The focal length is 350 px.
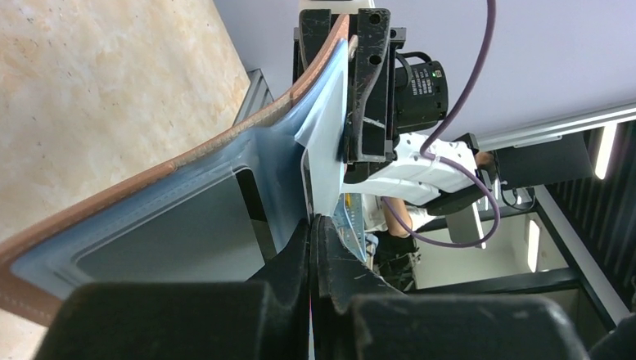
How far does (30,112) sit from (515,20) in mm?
704

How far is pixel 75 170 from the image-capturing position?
0.262m

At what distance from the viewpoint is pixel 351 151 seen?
0.568 ft

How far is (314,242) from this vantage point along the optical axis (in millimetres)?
117

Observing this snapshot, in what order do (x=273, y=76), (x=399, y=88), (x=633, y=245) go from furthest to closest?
(x=633, y=245) → (x=273, y=76) → (x=399, y=88)

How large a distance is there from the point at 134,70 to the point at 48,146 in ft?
0.443

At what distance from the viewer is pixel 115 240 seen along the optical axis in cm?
10.1

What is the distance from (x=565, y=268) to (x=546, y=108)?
4.267 metres

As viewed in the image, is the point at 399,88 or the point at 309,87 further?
the point at 399,88

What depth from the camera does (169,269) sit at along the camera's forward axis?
12.0cm

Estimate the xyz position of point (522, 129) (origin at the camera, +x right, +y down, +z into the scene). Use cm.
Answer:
(45.0, -11.1, 77.4)

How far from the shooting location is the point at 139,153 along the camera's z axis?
1.087ft

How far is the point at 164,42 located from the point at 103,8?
0.088 m

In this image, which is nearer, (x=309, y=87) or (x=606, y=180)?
(x=309, y=87)

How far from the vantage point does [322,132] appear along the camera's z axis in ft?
0.466

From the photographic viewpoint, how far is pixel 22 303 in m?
0.098

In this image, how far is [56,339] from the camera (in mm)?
31

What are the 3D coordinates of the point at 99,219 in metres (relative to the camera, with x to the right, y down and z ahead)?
(-0.059, 0.011, 0.094)

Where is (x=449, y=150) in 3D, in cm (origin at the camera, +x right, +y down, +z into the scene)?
(17.7, -3.9, 47.6)

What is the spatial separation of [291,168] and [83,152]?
0.740 ft

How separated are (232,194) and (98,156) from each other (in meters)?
0.227

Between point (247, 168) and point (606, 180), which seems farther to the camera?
point (606, 180)

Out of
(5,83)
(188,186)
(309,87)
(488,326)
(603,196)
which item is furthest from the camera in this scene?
(603,196)
